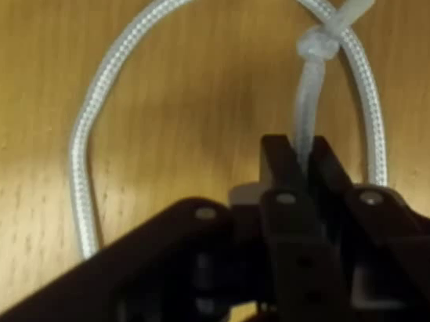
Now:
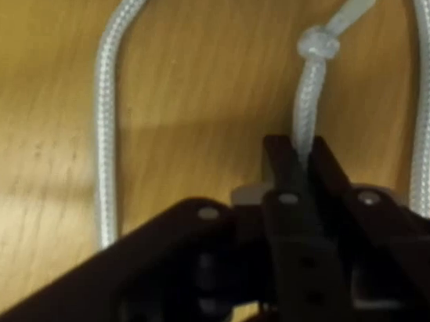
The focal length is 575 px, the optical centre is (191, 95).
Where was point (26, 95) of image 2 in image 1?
[11, 201]
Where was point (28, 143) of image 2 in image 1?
[20, 244]
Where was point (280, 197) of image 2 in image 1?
on the gripper
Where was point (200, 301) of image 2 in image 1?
on the gripper
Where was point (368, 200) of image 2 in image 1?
on the gripper
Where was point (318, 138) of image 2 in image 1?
on the gripper
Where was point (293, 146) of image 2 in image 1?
on the gripper
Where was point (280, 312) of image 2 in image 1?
on the gripper
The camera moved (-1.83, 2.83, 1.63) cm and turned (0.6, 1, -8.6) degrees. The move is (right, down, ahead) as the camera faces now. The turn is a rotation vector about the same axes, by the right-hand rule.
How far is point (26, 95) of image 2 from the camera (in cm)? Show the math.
Same point in image 1: (11, 201)
Lens distortion: small
Without the rotation = (11, 201) rotated by (-0.6, -1, 8.6) degrees = (-15, 179)
Disparity in y = 179 - 95 = 84 px
Pixels from centre = 179 - 95 = 84 px
Depth = (focal length * move down - pixels from centre * move ahead) / disparity = (575 * 2.83 - 84 * 1.63) / 84 = (1627.25 - 136.92) / 84 = 1490.33 / 84 = 17.7 cm
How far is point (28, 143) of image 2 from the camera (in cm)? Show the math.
Same point in image 1: (20, 244)
Lens distortion: small
Without the rotation = (20, 244) rotated by (-0.6, -1, 8.6) degrees = (-12, 223)
Disparity in y = 223 - 143 = 80 px
Pixels from centre = 223 - 95 = 128 px
Depth = (focal length * move down - pixels from centre * move ahead) / disparity = (575 * 2.83 - 128 * 1.63) / 80 = (1627.25 - 208.64) / 80 = 1418.61 / 80 = 17.7 cm
